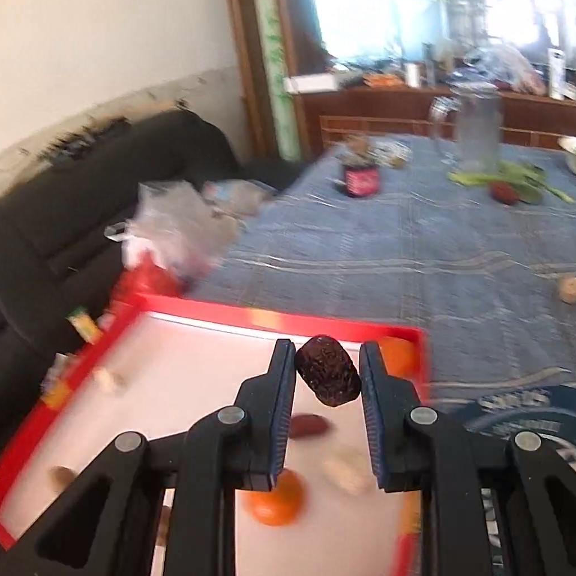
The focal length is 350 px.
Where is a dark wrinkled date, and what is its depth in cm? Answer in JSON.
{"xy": [323, 362], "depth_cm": 11.1}
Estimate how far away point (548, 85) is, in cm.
81.6
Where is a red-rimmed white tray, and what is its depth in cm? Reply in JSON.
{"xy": [182, 357], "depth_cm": 26.2}
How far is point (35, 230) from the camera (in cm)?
70.7
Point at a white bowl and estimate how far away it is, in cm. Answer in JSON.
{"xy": [570, 144], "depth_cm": 52.2}
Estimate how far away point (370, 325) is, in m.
0.250
